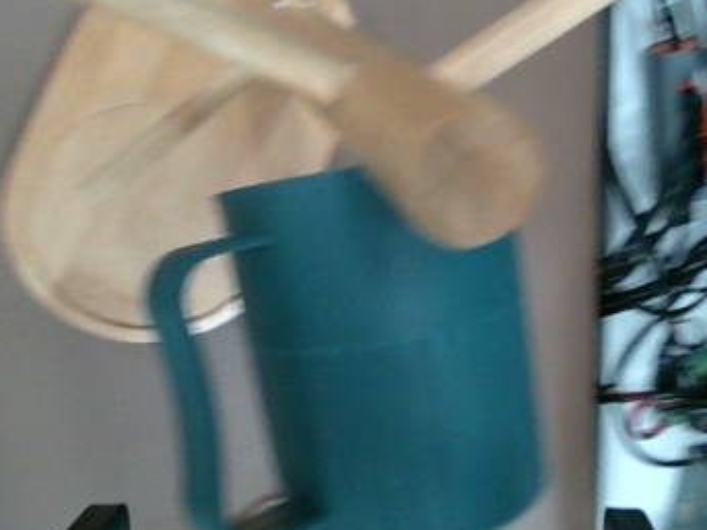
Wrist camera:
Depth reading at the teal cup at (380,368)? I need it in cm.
18.7
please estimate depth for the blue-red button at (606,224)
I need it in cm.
Can't see any blue-red button.
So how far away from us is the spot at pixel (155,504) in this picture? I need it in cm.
48.9
